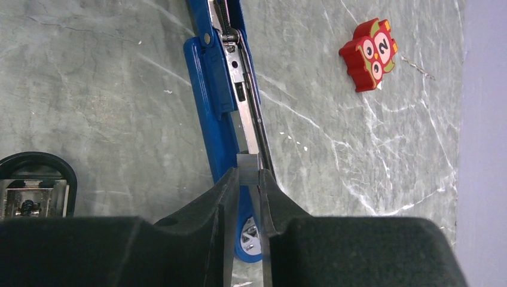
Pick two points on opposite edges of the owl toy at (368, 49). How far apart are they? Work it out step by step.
True span ≈ 5.8 cm
Opposite edges: (358, 26), (381, 79)
Apparent span = √((381 - 358)² + (79 - 26)²) = 58 px
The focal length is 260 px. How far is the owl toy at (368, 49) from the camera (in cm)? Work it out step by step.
Depth = focal length × true span / apparent span = 260 × 5.8 / 58 = 26.0 cm
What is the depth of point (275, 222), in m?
0.073
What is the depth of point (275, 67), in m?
0.199
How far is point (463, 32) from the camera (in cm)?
45.3
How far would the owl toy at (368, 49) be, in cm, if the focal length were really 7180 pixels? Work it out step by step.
Depth = focal length × true span / apparent span = 7180 × 5.8 / 58 = 718.0 cm
